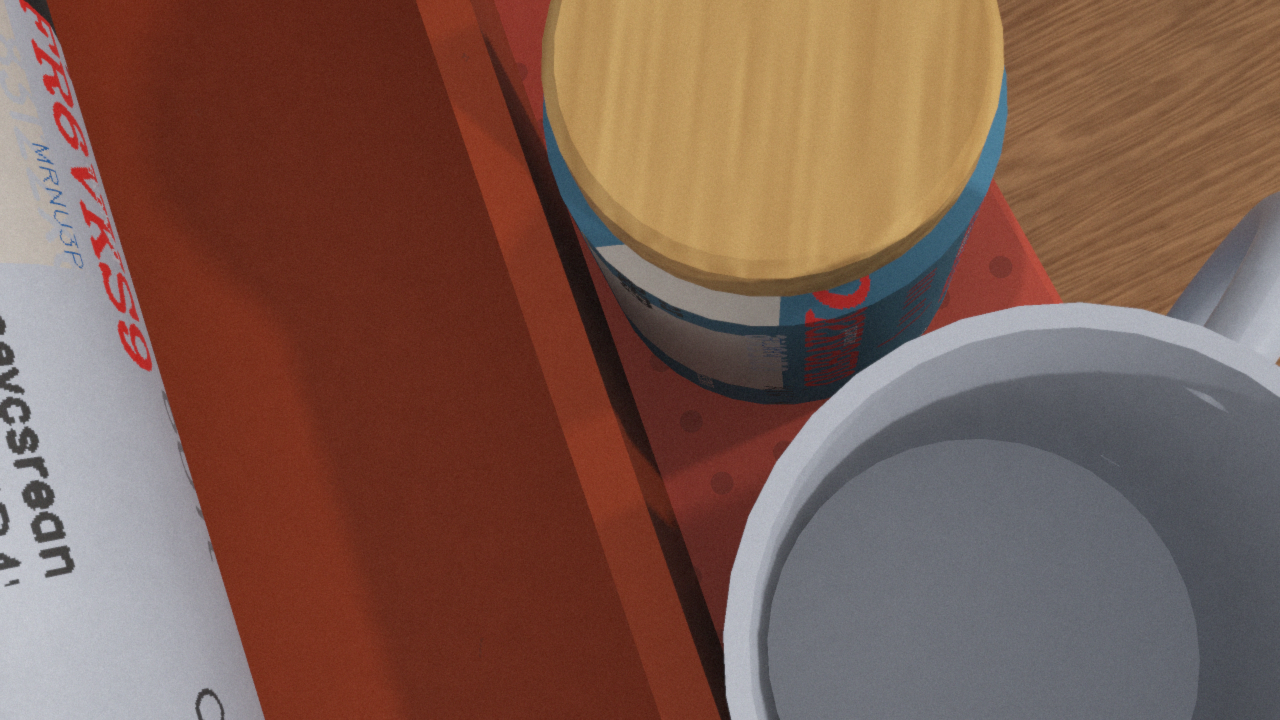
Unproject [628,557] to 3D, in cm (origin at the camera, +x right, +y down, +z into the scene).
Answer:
(-0.2, 2.8, 22.8)

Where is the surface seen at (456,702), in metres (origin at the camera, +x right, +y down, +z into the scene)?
(-0.034, 0.063, 0.298)

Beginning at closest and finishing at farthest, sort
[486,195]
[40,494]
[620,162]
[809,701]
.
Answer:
[40,494]
[620,162]
[486,195]
[809,701]

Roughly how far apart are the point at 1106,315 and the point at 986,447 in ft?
0.35

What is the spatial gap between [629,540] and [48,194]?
9.1cm

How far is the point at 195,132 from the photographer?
0.32 metres

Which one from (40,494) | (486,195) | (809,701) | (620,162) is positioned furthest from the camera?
(809,701)

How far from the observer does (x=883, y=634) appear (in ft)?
0.96

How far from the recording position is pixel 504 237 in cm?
23.8

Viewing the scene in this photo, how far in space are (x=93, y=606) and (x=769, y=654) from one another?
0.14 metres

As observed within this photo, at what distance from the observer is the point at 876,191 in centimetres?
20.7

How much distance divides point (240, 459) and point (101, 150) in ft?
0.23

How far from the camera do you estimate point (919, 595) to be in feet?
0.96

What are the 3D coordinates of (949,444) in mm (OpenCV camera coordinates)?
(57, 15, 296)

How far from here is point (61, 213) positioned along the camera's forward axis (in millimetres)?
211

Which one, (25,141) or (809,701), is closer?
(25,141)

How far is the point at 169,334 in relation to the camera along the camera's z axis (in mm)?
316

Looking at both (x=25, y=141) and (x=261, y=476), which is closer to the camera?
(x=25, y=141)

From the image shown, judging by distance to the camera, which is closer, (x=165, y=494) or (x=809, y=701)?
(x=165, y=494)

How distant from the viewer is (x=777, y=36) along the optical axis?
0.695 ft

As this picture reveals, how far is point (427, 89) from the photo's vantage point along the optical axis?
319 millimetres

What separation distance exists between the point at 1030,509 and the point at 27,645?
0.18m

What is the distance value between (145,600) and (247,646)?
11.0cm
